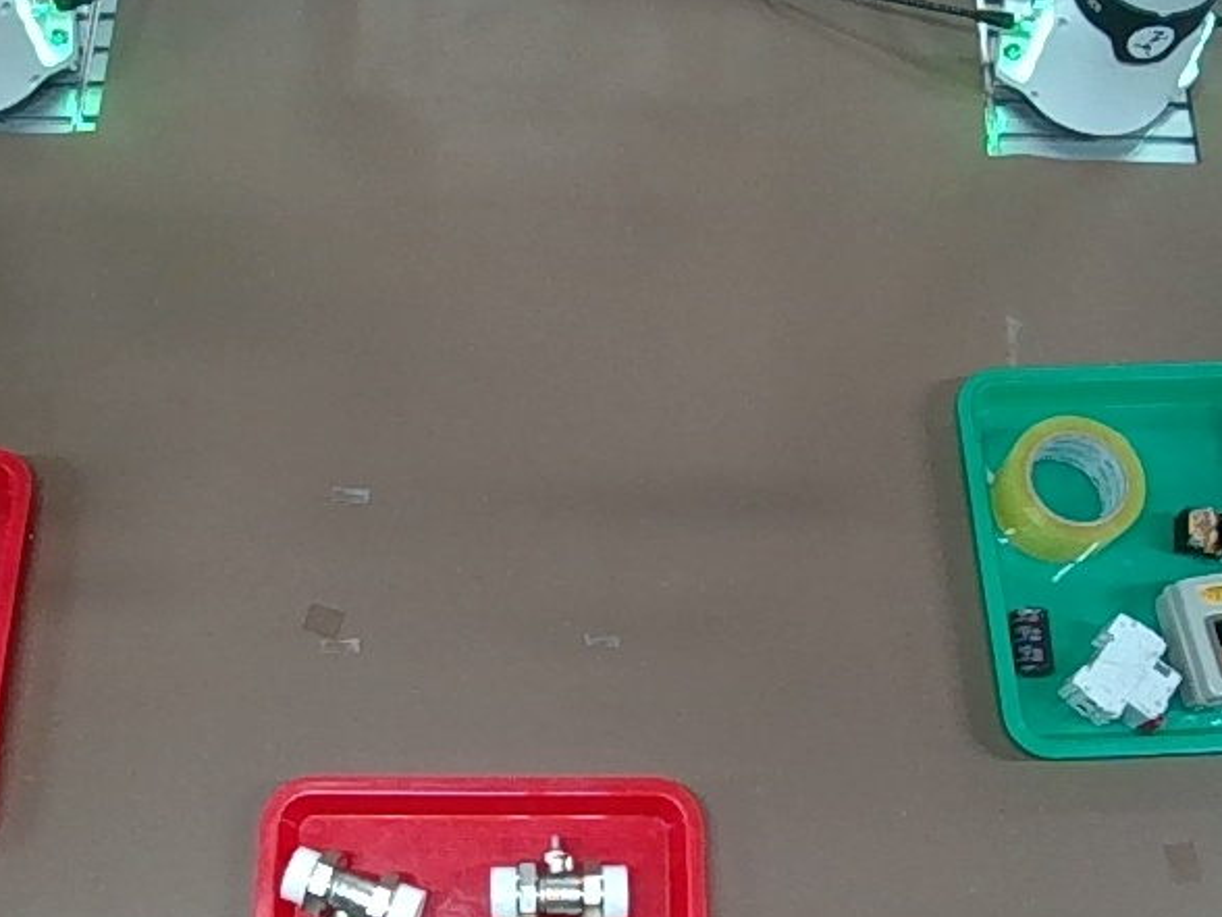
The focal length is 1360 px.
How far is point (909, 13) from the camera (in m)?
1.31
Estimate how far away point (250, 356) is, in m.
1.19
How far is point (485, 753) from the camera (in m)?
1.08
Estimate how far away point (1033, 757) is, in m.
1.06
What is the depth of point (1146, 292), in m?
1.21
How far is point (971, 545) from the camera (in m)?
1.11
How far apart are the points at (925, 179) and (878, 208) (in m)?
0.06
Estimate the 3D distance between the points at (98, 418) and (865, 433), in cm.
66.1
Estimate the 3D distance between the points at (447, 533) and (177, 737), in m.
0.27
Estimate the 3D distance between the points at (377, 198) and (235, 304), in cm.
16.4
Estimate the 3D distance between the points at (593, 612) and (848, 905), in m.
0.30
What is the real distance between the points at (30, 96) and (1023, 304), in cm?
94.2
